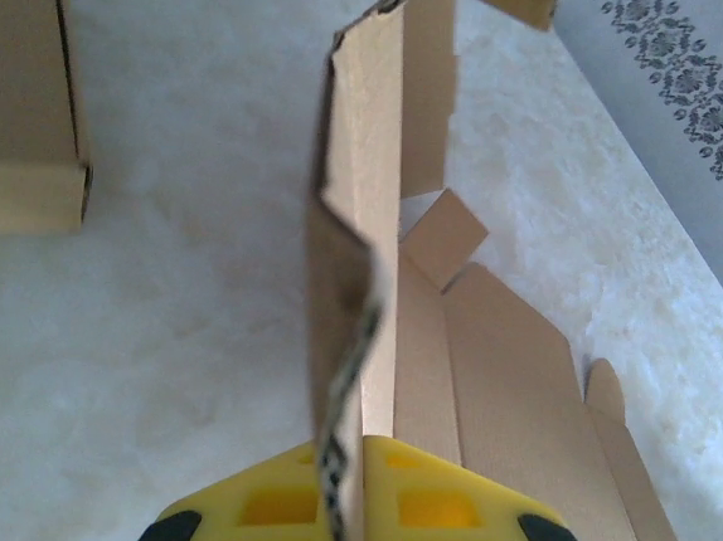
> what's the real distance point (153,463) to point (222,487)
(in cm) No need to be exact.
17 centimetres
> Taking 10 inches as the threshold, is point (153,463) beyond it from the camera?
nope
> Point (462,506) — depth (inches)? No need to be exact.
3 inches
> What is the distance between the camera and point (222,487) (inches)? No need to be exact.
3 inches
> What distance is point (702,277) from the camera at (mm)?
579 millimetres
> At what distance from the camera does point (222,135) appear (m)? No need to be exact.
0.31 metres
